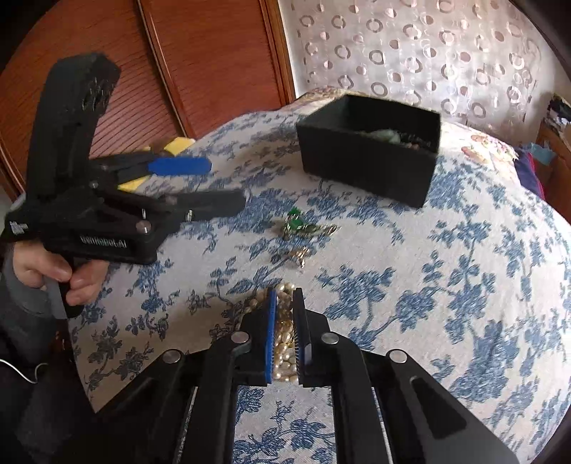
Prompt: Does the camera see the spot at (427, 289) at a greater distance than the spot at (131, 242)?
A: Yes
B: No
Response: A

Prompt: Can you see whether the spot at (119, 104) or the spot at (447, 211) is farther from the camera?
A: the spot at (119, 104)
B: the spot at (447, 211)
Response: A

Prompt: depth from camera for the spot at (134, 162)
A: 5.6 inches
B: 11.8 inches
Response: A

